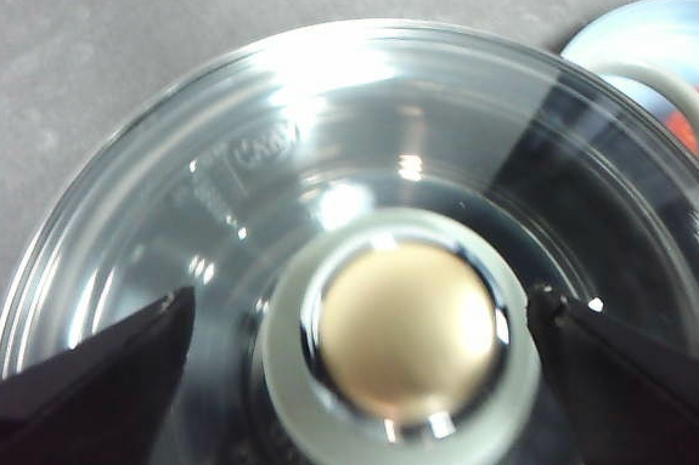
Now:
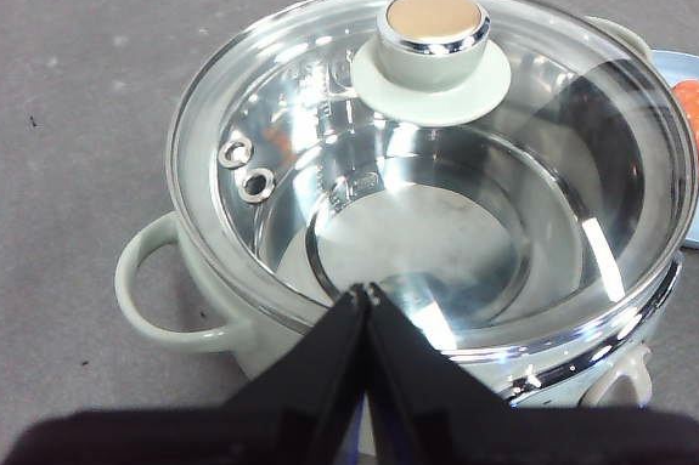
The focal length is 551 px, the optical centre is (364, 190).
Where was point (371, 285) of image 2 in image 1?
on the gripper
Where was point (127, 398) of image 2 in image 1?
out of view
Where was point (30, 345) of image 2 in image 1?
out of view
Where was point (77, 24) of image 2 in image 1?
out of view
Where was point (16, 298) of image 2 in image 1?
out of view
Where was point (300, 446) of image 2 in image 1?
on the gripper
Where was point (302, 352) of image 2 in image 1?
on the gripper
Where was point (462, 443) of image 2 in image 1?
on the gripper
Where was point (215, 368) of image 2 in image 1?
out of view
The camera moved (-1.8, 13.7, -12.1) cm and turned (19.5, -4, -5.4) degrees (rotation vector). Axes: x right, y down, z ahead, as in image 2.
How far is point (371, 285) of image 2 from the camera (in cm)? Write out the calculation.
In image 1: it moves with the camera, so can't triangulate
Depth ~ 13.2 cm
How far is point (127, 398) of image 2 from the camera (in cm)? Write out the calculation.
In image 1: out of view, so can't triangulate
Depth ~ 32.5 cm
